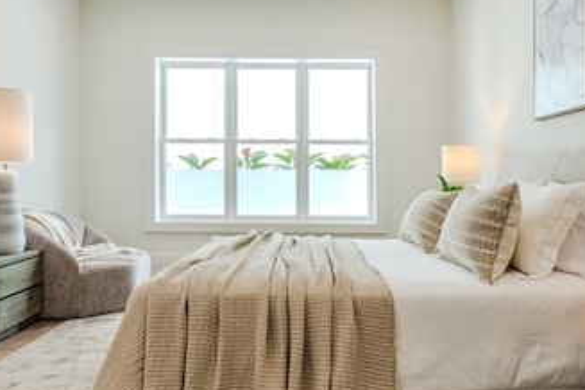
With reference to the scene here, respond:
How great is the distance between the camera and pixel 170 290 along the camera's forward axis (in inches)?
66.1

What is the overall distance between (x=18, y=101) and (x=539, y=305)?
3.21 meters

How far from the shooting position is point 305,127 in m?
5.19

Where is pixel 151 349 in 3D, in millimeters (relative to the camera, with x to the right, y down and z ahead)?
(-468, 508, 1628)

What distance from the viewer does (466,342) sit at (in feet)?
5.52

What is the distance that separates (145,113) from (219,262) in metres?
3.34

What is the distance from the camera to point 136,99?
4.99m

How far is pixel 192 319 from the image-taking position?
1644 millimetres

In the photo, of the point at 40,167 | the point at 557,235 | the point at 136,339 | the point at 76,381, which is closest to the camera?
the point at 136,339

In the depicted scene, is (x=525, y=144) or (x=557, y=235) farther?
(x=525, y=144)

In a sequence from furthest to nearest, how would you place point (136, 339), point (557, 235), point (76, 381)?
point (76, 381) > point (557, 235) > point (136, 339)

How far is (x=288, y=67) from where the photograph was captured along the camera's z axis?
519 centimetres

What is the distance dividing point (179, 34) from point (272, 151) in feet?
4.86

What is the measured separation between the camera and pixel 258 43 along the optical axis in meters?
4.97

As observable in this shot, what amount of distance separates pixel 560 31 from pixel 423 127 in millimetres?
2230

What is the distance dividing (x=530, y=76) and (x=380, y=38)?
1967 mm

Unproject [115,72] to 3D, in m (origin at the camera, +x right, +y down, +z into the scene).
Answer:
(-1.79, -1.23, 4.97)

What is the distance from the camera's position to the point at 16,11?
3833mm

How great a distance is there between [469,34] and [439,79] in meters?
0.60

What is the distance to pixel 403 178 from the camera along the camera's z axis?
16.7 feet

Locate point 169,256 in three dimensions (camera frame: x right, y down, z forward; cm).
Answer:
(-125, 62, 499)

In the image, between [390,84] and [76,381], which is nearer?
[76,381]
